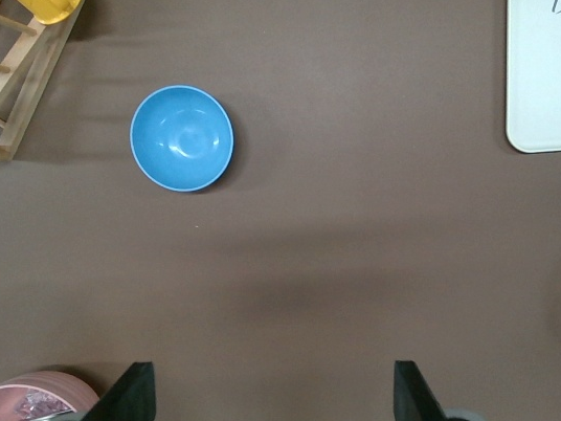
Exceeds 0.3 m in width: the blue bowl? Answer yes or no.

no

